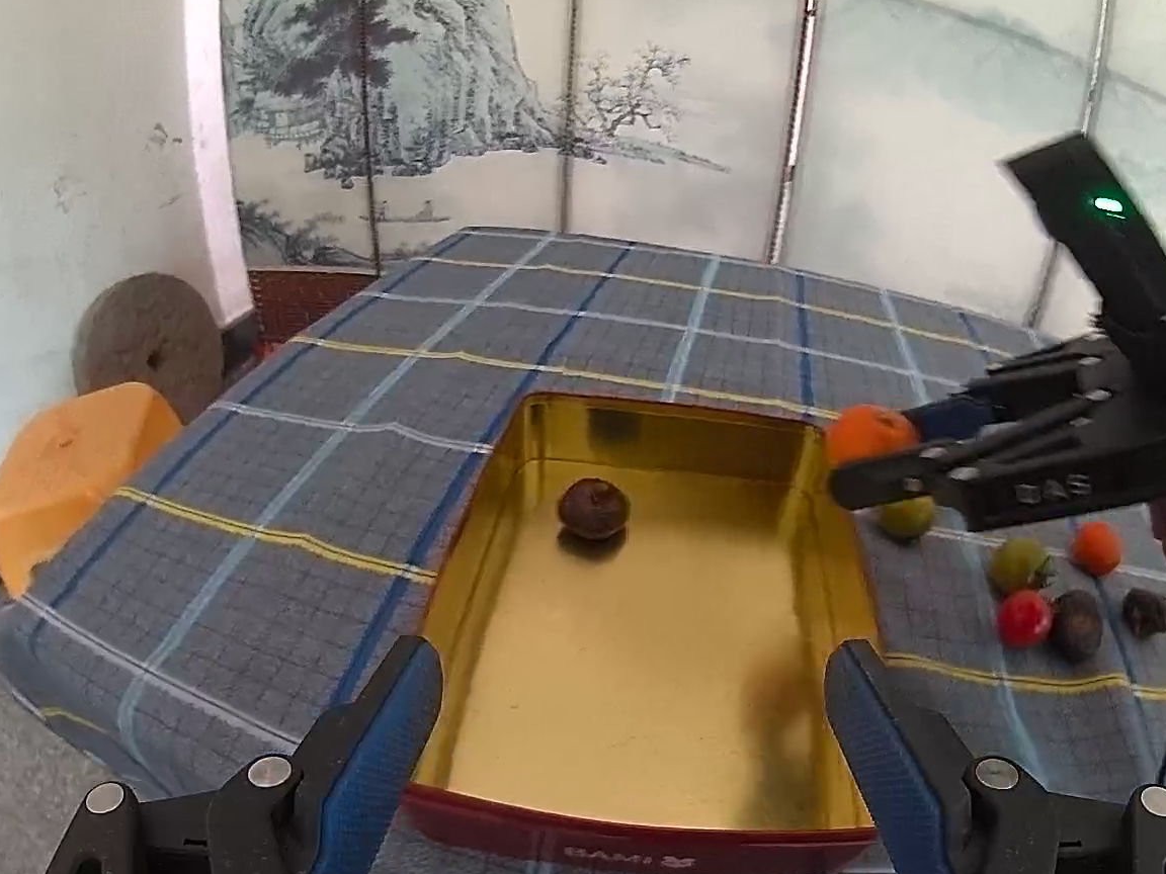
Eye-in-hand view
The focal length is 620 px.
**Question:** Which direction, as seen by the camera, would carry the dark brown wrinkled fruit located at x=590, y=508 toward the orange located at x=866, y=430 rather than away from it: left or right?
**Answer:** Right

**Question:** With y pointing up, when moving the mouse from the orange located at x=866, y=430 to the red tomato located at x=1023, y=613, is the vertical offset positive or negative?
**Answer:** Negative

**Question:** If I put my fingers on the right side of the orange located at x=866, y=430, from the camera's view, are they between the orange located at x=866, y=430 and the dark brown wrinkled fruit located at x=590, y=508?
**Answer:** No

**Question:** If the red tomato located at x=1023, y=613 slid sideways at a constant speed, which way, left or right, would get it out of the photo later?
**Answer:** Left

